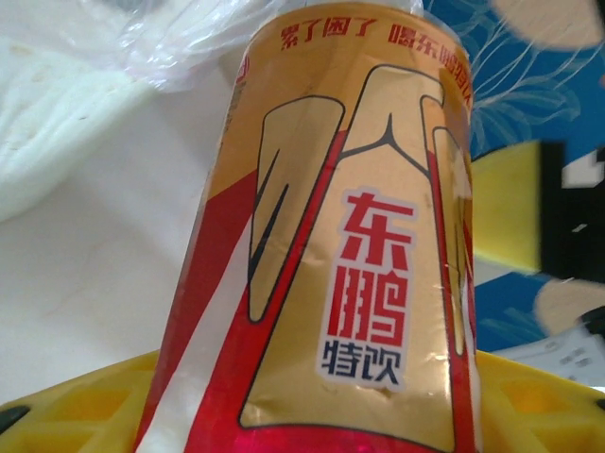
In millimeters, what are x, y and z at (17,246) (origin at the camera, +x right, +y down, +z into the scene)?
(-238, 17, 307)

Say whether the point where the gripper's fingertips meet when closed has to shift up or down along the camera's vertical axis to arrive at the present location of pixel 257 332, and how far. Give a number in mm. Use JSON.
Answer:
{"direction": "up", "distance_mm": 19}

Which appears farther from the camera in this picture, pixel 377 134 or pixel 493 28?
pixel 493 28

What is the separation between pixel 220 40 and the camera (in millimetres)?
197

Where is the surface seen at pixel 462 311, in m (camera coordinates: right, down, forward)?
(0.027, 0.014, 0.061)

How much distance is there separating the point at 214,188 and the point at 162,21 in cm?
12.0

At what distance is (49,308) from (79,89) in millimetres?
204

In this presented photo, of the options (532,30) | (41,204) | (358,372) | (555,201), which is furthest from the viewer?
(532,30)

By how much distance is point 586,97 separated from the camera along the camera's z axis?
54.4 cm

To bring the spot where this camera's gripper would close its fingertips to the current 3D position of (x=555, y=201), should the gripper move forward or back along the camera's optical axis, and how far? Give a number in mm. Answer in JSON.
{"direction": "forward", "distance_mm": 69}

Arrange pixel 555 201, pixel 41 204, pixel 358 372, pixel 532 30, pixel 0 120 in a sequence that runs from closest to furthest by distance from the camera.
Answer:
1. pixel 358 372
2. pixel 555 201
3. pixel 0 120
4. pixel 41 204
5. pixel 532 30

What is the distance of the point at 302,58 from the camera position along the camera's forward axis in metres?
0.075

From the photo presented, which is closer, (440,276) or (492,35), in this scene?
(440,276)

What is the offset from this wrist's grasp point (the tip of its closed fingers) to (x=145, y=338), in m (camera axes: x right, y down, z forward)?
(-0.154, 0.074, 0.264)

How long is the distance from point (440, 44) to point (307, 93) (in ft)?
0.092

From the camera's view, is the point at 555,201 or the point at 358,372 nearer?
the point at 358,372

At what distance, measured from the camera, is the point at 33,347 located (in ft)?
0.930

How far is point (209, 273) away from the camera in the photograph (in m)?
0.064

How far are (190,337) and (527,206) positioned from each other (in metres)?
0.156

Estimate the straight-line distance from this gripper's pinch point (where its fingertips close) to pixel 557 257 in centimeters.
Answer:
13.5

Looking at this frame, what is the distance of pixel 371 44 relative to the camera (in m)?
0.071

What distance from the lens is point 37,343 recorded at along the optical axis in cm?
28.6

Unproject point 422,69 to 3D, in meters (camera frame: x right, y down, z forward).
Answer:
(0.023, -0.030, 0.070)

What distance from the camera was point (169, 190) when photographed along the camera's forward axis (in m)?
0.475

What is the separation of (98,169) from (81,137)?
18.9 centimetres

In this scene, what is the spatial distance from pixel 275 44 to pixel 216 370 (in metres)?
0.066

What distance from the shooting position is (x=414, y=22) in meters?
0.071
